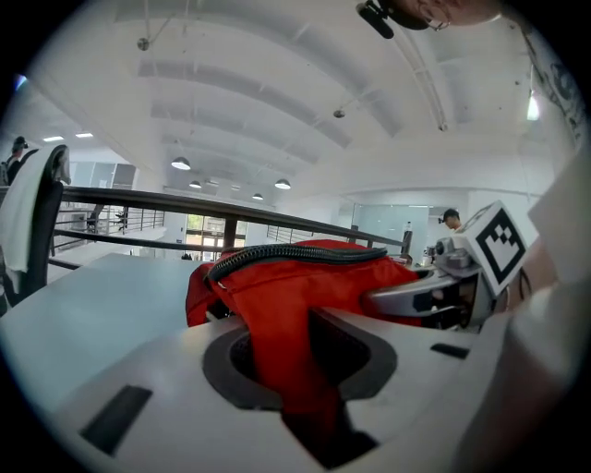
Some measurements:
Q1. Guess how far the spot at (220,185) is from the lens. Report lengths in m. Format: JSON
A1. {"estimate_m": 5.52}

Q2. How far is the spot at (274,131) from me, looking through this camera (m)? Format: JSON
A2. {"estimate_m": 3.45}

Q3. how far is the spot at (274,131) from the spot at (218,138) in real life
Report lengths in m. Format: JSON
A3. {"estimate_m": 1.86}

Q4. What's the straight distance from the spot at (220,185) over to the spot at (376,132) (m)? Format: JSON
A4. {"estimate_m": 6.07}

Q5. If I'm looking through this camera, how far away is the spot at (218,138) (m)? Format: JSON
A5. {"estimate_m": 3.55}

